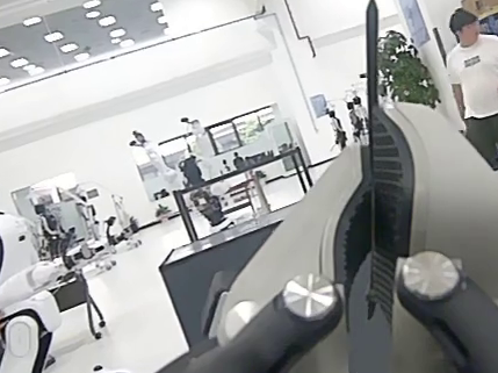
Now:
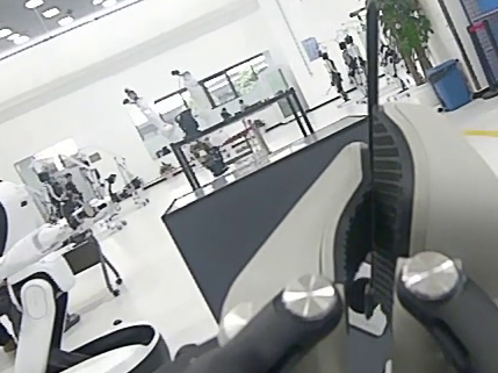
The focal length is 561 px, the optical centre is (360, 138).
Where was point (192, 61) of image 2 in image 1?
[201, 108]
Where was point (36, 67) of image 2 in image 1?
[47, 99]
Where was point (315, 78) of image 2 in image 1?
[320, 135]
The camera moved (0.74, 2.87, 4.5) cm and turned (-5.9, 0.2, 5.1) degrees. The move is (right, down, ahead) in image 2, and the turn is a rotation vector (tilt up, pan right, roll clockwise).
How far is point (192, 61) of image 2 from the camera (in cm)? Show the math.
In image 1: (201, 108)
Lens distortion: small
Corrected for the turn = (201, 108) rotated by (5.9, -0.2, -5.1) degrees = (193, 64)
Disparity in y = 64 - 61 = 3 px, too small to triangulate
Estimated depth ≈ 654.7 cm
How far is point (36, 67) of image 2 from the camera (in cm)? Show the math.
In image 1: (47, 99)
Lens distortion: too large to triangulate
Estimated depth ≈ 630.5 cm
